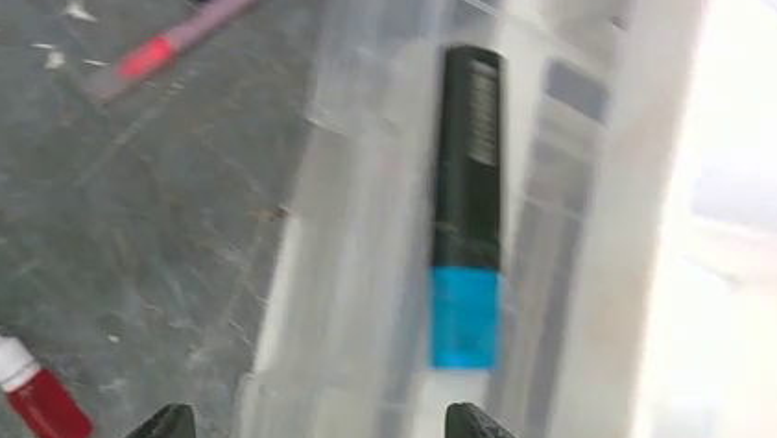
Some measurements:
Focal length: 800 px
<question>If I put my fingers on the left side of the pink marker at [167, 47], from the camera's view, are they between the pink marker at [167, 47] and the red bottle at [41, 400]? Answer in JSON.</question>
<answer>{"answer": "yes"}</answer>
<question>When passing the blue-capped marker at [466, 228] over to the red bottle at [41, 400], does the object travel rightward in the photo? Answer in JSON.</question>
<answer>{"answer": "no"}</answer>
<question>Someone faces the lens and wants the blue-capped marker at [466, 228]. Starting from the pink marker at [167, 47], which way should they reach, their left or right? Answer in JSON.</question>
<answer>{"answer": "left"}</answer>
